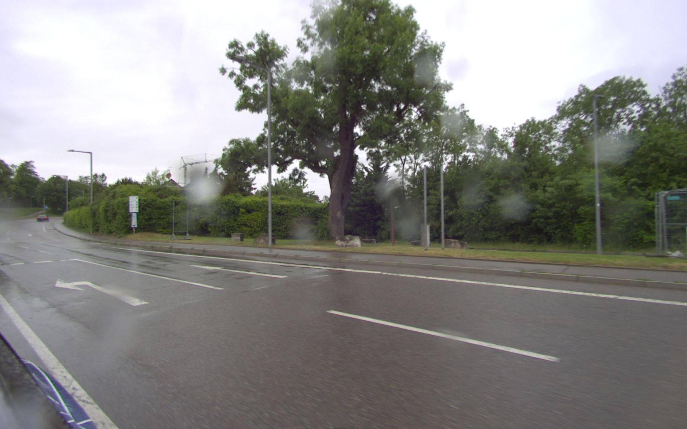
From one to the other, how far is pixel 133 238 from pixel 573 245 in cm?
3001

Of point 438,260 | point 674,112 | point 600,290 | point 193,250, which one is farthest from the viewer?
point 674,112

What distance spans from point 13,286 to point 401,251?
10.6 m

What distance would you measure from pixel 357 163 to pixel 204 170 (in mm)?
18092

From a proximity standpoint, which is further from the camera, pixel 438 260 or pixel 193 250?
pixel 193 250

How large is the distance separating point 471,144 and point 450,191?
37.8 ft

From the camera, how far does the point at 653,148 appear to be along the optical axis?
1847 centimetres

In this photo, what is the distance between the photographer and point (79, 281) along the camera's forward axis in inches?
348

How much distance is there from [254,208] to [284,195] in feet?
44.1

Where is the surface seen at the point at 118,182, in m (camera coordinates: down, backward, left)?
(-3.08, -36.43, 22.45)

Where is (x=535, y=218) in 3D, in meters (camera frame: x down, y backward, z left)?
(0.35, -23.01, -12.68)

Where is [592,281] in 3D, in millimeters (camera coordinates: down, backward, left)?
(1348, -7230, -5155)

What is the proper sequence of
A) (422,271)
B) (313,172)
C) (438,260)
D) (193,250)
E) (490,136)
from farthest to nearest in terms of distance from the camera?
(490,136) → (313,172) → (193,250) → (438,260) → (422,271)

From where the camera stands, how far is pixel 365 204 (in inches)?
1617

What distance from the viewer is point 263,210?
3234 cm

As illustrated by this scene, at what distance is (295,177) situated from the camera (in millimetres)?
21475

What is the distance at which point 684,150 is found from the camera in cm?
1864

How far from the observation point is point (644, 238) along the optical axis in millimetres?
17942

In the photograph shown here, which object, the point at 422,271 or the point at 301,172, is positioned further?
the point at 301,172

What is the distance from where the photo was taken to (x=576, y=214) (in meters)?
21.0

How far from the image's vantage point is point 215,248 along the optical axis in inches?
681

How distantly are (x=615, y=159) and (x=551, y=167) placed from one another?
197 inches

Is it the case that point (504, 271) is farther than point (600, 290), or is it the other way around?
point (504, 271)
